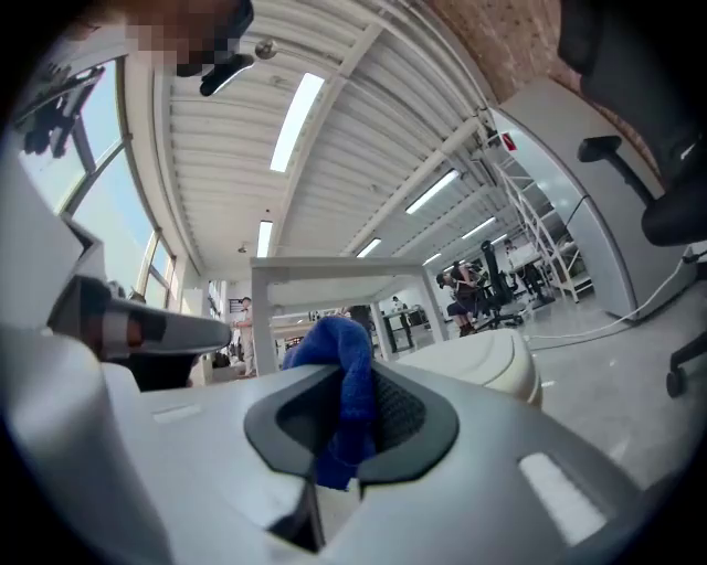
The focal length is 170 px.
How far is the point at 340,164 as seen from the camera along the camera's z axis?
2.252 meters

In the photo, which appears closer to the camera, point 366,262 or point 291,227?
point 366,262

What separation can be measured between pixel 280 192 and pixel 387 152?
1.819 metres

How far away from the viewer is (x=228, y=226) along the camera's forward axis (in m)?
2.729

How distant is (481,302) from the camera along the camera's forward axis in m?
1.812

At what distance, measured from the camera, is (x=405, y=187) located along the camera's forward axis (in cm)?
277.9

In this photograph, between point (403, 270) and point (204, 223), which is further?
point (204, 223)

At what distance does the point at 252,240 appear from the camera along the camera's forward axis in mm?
3314

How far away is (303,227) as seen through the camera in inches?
134.33

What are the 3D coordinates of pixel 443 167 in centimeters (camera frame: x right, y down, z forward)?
(158.1, -205.3, 253.8)

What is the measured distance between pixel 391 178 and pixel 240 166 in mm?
2426

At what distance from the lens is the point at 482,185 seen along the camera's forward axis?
307.8 centimetres

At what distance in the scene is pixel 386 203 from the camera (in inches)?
127.20

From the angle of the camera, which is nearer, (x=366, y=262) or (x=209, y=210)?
(x=366, y=262)

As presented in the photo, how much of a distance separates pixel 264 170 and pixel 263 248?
1.584m

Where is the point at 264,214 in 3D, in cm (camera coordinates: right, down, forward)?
(-172.9, -119.3, 276.6)

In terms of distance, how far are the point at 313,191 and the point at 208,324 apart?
3.001 metres

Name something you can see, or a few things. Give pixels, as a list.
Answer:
- cloth (344, 386)
